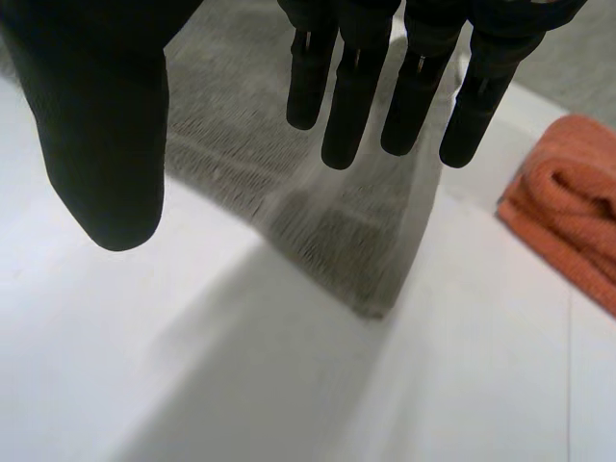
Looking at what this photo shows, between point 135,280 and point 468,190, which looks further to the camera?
point 468,190

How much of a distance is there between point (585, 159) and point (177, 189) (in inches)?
11.27

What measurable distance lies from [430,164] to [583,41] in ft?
1.288

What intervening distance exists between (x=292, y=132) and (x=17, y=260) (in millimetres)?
206

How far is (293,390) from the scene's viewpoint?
0.186 meters

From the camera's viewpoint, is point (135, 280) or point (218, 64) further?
point (218, 64)

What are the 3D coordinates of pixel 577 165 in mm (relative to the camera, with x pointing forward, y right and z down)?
(266, 193, -44)

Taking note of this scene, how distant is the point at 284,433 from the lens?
0.570 feet

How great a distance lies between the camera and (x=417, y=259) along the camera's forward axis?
0.265 m

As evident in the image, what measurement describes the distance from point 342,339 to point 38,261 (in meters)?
0.162

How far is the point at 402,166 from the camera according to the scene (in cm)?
32.3

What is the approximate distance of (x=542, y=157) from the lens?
0.942 feet

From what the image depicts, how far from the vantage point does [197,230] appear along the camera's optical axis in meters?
0.225

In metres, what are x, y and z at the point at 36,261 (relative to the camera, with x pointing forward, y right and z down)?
(0.187, -0.134, 0.017)

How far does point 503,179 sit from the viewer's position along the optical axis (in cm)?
37.0

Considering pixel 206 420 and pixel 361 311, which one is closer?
pixel 206 420

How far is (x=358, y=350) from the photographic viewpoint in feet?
0.686

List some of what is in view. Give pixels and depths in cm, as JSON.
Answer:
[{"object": "folded orange towel", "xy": [568, 202], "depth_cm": 27.3}]
